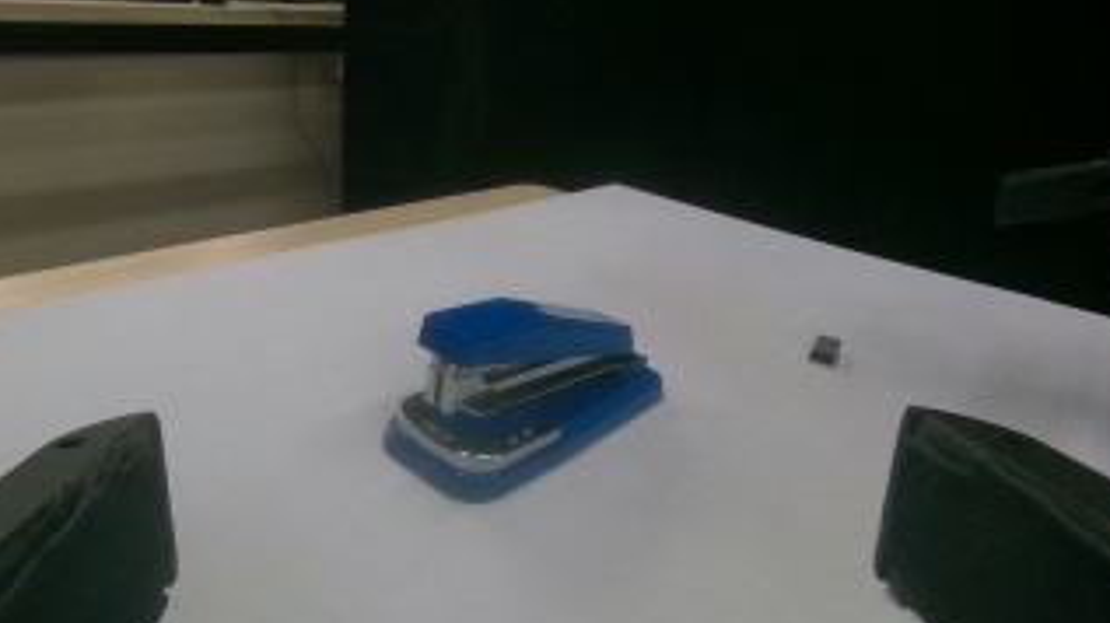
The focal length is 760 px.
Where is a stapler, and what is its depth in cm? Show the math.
Location: (537, 372)
Opposite edges: (389, 453), (606, 319)
Apparent span = √((606 − 389)² + (453 − 319)²) = 255 px
Real span ≈ 10.8 cm
Depth = focal length × real span / apparent span = 760 × 10.8 / 255 = 32.2 cm
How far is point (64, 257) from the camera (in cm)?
150.8
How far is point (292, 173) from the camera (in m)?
1.86
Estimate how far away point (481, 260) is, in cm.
49.9
